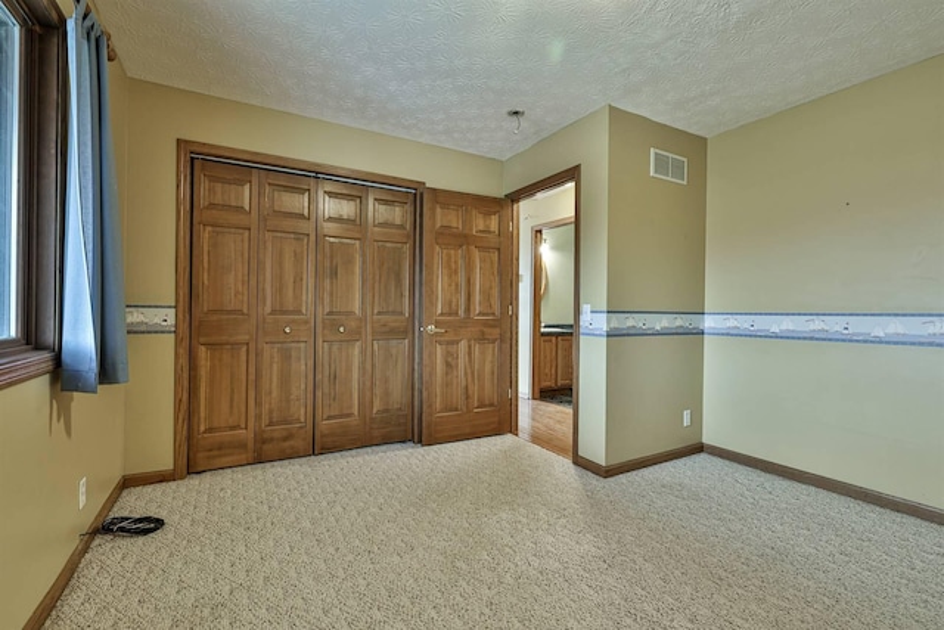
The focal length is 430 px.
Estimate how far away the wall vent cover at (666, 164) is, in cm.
325.8
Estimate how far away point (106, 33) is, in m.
2.210
